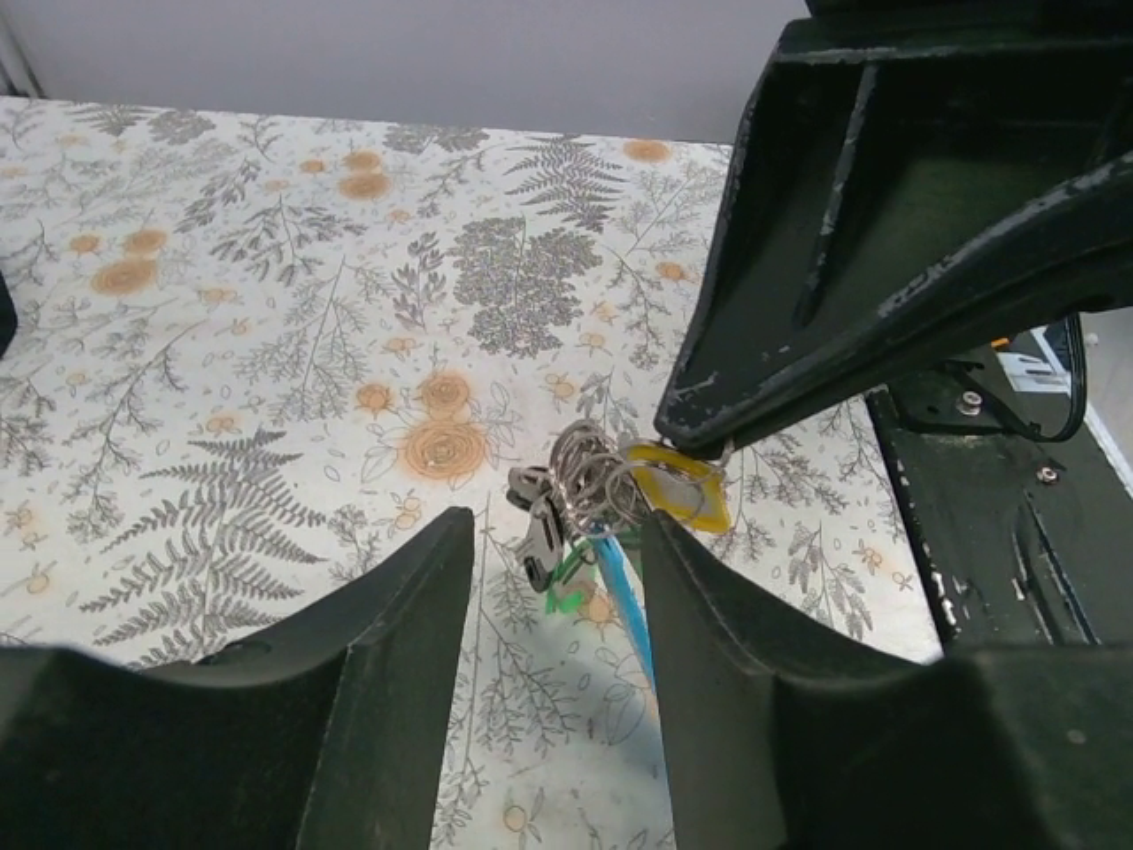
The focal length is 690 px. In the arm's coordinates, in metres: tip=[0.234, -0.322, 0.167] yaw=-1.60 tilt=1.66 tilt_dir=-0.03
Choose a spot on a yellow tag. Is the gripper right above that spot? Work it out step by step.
Yellow tag: pixel (682, 486)
Where the gripper would land: (545, 770)
Error right in the picture ≈ 0.029 m
Error up in the picture ≈ 0.011 m
Picture right, in the arm's axes = (cos(yaw), sin(yaw)) = (cos(-1.60), sin(-1.60)) = (-0.029, -1.000)
Picture up, in the arm's axes = (-sin(yaw), cos(yaw)) = (1.000, -0.029)
Move = error right × picture right + error up × picture up = 0.029 × (-0.029, -1.000) + 0.011 × (1.000, -0.029) = (0.010, -0.029) m
New position = tip + move = (0.234, -0.322) + (0.010, -0.029) = (0.244, -0.351) m
Length of the move = √(0.010² + (-0.029)²) = 0.031 m
Lined up (within 0.02 m)? 0.031 ≥ 0.02, so no
